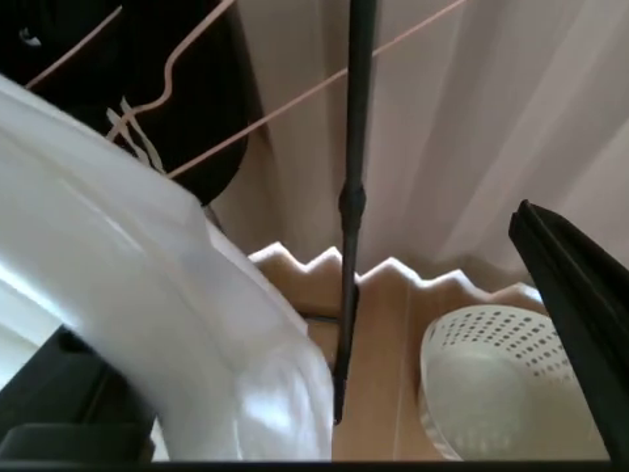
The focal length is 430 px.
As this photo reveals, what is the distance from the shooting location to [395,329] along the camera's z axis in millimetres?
1281

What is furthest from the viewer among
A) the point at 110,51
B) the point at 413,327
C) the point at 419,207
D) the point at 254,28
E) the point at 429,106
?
the point at 413,327

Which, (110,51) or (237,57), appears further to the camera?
(237,57)

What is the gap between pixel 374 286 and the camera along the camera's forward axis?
1.35 meters

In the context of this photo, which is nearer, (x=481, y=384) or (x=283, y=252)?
(x=481, y=384)

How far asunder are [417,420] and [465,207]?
62.3cm

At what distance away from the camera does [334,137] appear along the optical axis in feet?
2.87

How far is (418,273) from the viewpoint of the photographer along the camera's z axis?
1275mm

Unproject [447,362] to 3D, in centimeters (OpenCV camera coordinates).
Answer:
(38.2, 36.1, 119.2)

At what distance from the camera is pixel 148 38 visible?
1.543 ft

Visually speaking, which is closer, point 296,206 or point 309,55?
point 309,55

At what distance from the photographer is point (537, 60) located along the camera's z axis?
1.919 ft

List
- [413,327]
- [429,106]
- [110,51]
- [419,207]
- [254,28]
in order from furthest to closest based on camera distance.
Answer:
[413,327] > [419,207] > [429,106] > [254,28] > [110,51]

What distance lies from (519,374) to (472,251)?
368 millimetres

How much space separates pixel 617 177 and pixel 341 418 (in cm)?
87.1

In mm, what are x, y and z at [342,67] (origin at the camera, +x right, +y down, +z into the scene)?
(49, -283, 710)

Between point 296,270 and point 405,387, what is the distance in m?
0.49

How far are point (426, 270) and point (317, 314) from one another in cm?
35.7

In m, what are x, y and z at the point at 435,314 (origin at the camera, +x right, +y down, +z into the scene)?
(0.378, 0.241, 1.297)

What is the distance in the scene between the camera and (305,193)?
101.0 cm

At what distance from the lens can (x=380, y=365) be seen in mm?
1234

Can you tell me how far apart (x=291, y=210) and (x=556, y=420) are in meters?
0.82

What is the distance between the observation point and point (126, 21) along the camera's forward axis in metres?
0.45
